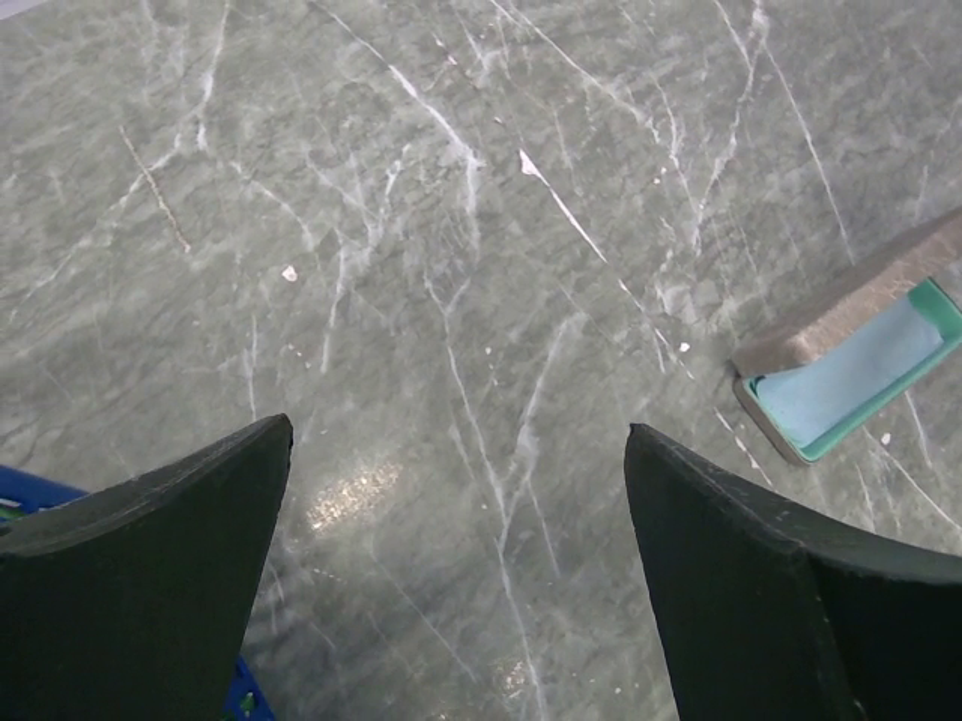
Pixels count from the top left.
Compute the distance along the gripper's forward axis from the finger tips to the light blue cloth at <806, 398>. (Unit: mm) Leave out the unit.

144

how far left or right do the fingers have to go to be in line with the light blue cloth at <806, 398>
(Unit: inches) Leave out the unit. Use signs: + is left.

-8.4

